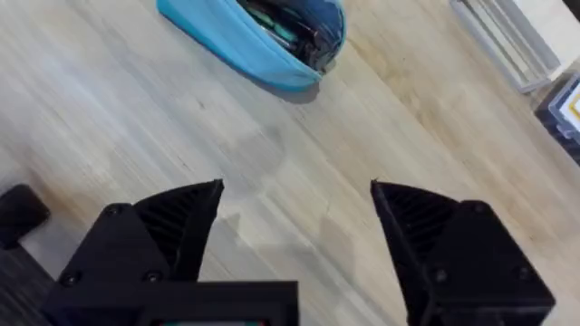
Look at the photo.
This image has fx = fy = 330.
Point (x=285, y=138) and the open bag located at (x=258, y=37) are 13.0 cm apart.
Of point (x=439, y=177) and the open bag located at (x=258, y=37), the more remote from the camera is point (x=439, y=177).
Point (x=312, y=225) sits 41.0 cm from the camera.
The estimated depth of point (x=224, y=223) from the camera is 38.9 cm.
